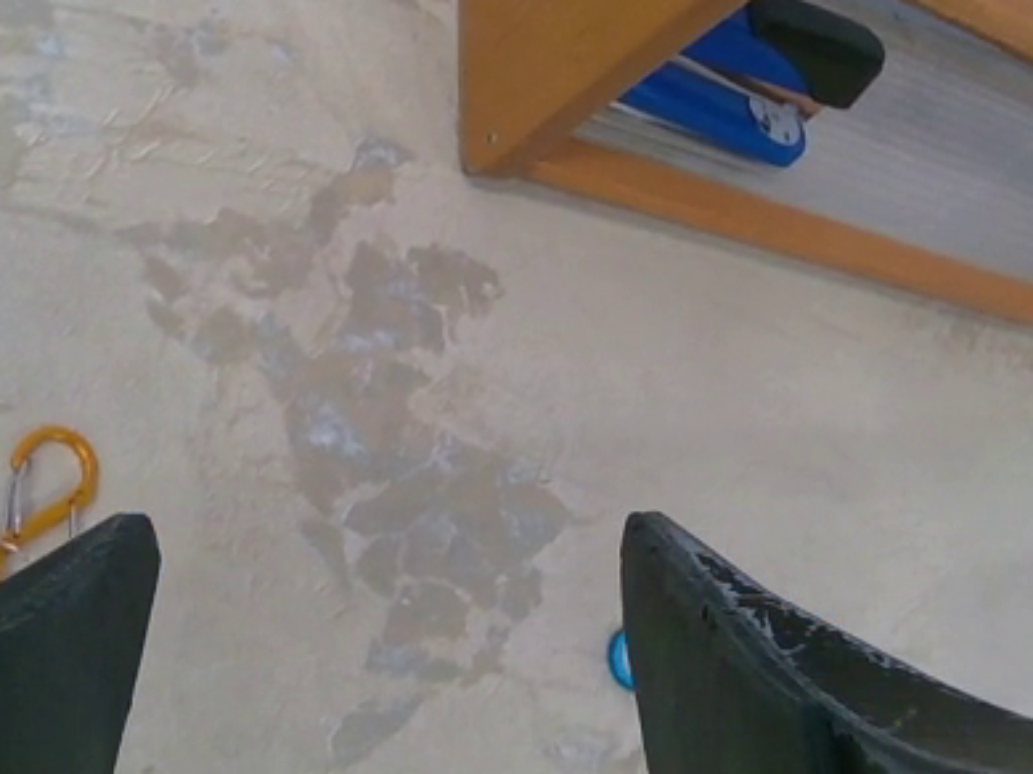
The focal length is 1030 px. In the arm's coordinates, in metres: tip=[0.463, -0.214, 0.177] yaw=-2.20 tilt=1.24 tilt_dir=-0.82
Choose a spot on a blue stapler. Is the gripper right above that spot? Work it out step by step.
Blue stapler: pixel (742, 91)
Where the gripper would land: (126, 639)
Offset right in the picture: about 0.221 m
Offset up in the picture: about 0.229 m
Picture right, in the arm's axes = (cos(yaw), sin(yaw)) = (cos(-2.20), sin(-2.20)) = (-0.589, -0.808)
Picture up, in the arm's axes = (-sin(yaw), cos(yaw)) = (0.808, -0.589)
Move = offset right * picture right + offset up * picture up = 0.221 * (-0.589, -0.808) + 0.229 * (0.808, -0.589) = (0.055, -0.313) m
Target = tip + move = (0.463, -0.214) + (0.055, -0.313) = (0.518, -0.527) m
Distance to move = sqrt(0.055^2 + (-0.313)^2) = 0.318 m
Lined up (within 0.02 m)? 0.318 >= 0.02, so no
